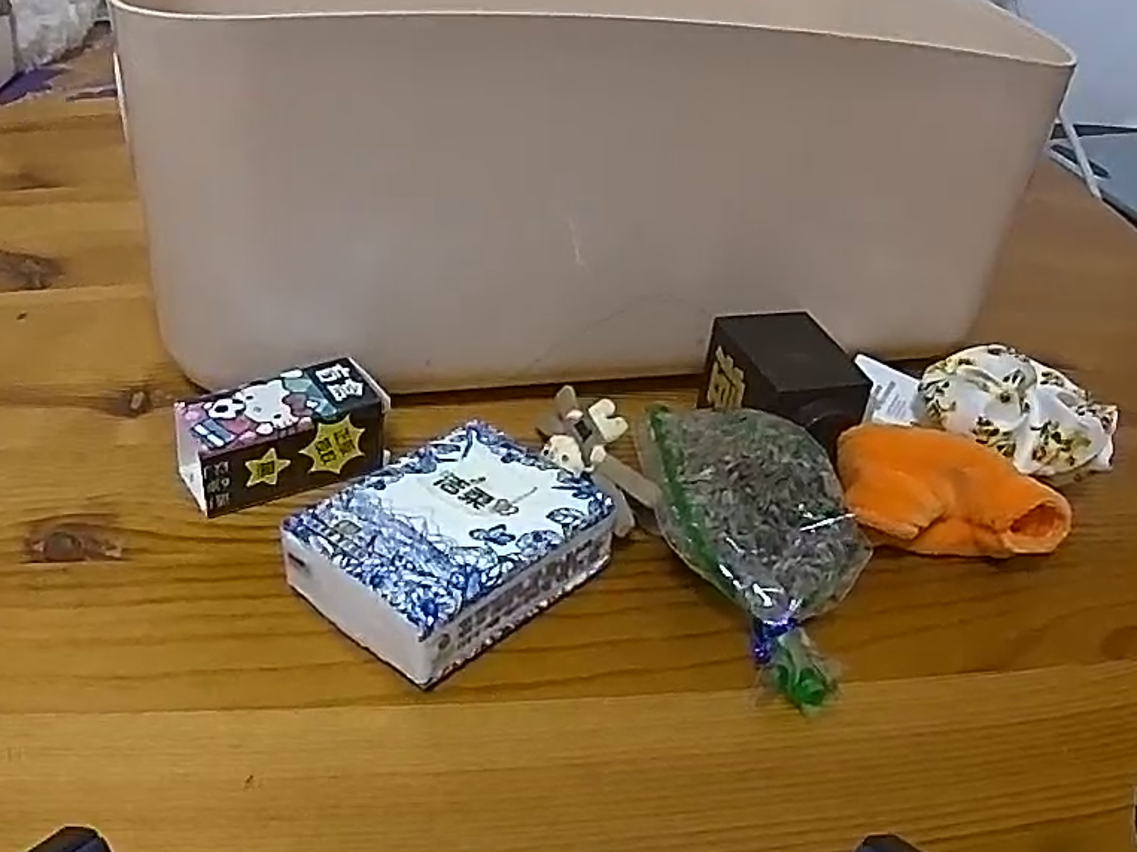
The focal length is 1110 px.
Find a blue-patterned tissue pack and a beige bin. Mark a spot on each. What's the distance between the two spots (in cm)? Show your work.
Blue-patterned tissue pack: at (470, 533), depth ≈ 24.1 cm
Beige bin: at (446, 143), depth ≈ 25.2 cm
Gap in the image plane ≈ 9.4 cm
Depth gap = 25.2 - 24.1 = 1.1 cm
Straight-line distance = sqrt(gap in the image plane^2 + depth gap^2) = sqrt(9.4^2 + 1.1^2) = 9.5 cm
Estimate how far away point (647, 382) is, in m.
0.33
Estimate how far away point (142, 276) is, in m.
0.37
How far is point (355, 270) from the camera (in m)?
0.27
